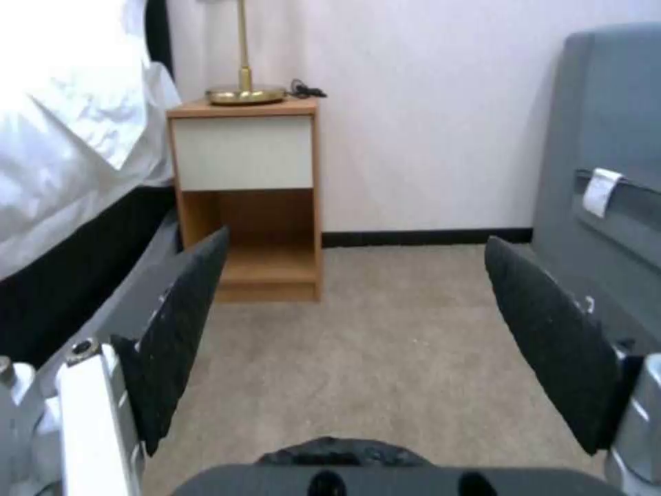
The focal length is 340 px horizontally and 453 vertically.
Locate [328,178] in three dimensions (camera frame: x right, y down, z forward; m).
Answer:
(-0.007, -0.194, 1.253)

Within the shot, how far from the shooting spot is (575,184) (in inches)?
39.36

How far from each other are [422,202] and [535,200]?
1.417 ft

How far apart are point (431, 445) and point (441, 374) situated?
0.561 ft

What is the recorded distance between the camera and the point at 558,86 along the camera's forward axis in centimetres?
113.4

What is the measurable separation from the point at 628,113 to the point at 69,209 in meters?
1.454

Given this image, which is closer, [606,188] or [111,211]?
[111,211]

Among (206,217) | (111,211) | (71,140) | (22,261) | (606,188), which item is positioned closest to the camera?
(22,261)

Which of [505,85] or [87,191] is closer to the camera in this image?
[87,191]

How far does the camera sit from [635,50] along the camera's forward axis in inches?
38.84

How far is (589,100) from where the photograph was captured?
1.030 meters

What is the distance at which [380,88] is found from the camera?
1169 mm

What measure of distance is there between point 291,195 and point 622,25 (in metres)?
1.101

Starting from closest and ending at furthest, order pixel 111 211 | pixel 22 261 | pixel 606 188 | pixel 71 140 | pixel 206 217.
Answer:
pixel 22 261
pixel 71 140
pixel 111 211
pixel 606 188
pixel 206 217

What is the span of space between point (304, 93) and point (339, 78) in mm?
139

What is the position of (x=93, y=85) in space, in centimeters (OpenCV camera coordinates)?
(-40.6, -20.9, 57.2)

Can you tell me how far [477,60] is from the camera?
3.741ft

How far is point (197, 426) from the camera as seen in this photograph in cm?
68.5

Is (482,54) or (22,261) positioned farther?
(482,54)

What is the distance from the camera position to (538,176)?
124.5 cm

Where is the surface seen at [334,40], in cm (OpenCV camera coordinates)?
(1.7, -52.4, 113.0)

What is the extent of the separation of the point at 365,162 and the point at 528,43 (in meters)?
0.618

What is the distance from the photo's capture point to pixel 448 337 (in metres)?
0.898
